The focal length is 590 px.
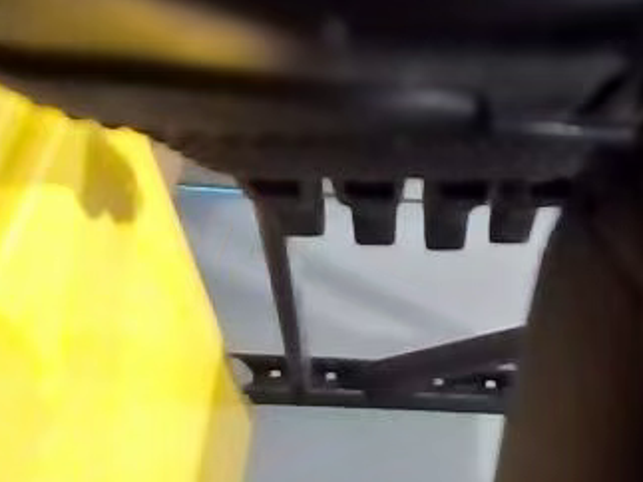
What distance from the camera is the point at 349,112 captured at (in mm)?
53

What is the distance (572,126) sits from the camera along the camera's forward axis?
0.175 ft

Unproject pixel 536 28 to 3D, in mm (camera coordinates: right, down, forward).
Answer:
(16, -16, 44)

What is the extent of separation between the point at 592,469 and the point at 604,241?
0.82 inches

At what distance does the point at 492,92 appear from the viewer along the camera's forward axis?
1.97 inches

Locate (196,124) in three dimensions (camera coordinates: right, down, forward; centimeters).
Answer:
(-1.1, -1.0, 5.8)

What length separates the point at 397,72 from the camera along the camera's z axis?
49 mm

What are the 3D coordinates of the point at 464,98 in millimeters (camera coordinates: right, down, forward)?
(12, -12, 51)

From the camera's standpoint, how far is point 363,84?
51mm

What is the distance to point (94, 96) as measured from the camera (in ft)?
0.19

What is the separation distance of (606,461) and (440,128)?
3.3 cm

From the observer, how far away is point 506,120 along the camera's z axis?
5.3 cm

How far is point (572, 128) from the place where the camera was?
0.176 ft

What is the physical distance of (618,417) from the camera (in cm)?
4.6
